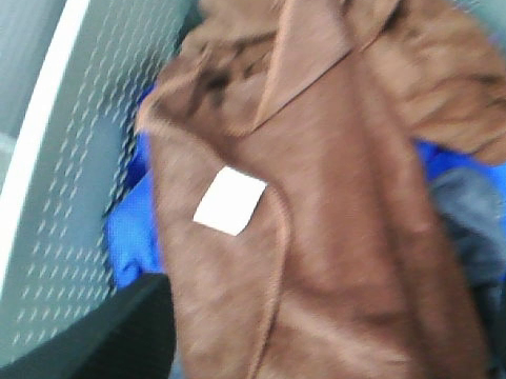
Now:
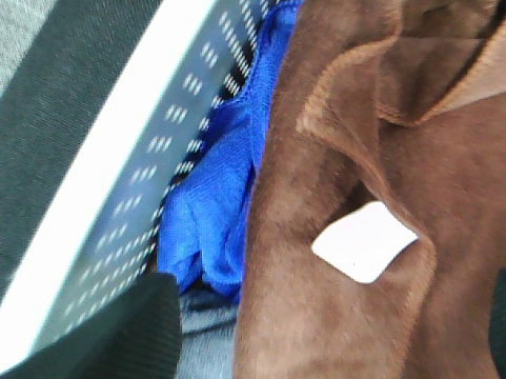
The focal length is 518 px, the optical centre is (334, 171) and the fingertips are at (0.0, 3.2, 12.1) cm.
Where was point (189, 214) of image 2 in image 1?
[122, 232]
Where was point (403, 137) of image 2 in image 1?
[248, 140]
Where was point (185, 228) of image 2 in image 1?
[122, 243]
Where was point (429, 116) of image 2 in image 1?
[259, 121]
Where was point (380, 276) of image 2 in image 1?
[249, 225]
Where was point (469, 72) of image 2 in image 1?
[268, 85]
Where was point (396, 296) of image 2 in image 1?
[269, 237]
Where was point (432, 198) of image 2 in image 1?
[275, 167]
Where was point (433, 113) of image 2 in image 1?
[261, 119]
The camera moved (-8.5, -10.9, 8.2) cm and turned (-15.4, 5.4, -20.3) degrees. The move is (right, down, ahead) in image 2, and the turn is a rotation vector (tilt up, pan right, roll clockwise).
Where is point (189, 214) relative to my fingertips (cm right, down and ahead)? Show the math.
Same point in image 1: (122, 232)
Lens distortion: small
Corrected for the turn = (122, 232) rotated by (15.4, -5.4, 20.3) degrees = (74, 2)
Parallax in y = 2 - 214 = -212 px
Pixels from centre = 2 - 171 = -169 px
Depth = (focal length * move down - pixels from centre * move ahead) / parallax = (518 * (-10.9) - (-169) * 8.2) / (-212) = (-5646.2 - (-1385.8)) / (-212) = -4260.4 / (-212) = 20.1 cm
Right of the camera = (x - centre x) * depth / focal length = (189 - 334) * 20.1 / 518 = -5.6 cm
Down from the camera = (y - centre y) * depth / focal length = (214 - 171) * 20.1 / 518 = 1.7 cm
From the fingertips = (right, down, depth) - fingertips = (-5.6, 1.7, 20.1) - (0.0, 3.2, 12.1) = (-5.6, -1.5, 8.0) cm
Between the fingers? no
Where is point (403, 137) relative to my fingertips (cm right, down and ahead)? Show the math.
Same point in image 1: (248, 140)
Lens distortion: small
Corrected for the turn = (248, 140) rotated by (15.4, -5.4, 20.3) degrees = (234, -45)
Parallax in y = -45 - 137 = -182 px
Pixels from centre = -45 - 171 = -216 px
Depth = (focal length * move down - pixels from centre * move ahead) / parallax = (518 * (-10.9) - (-216) * 8.2) / (-182) = (-5646.2 - (-1771.2)) / (-182) = -3875 / (-182) = 21.3 cm
Right of the camera = (x - centre x) * depth / focal length = (403 - 334) * 21.3 / 518 = 2.8 cm
Down from the camera = (y - centre y) * depth / focal length = (137 - 171) * 21.3 / 518 = -1.4 cm
From the fingertips = (right, down, depth) - fingertips = (2.8, -1.4, 21.3) - (0.0, 3.2, 12.1) = (2.8, -4.6, 9.2) cm
Between the fingers? no
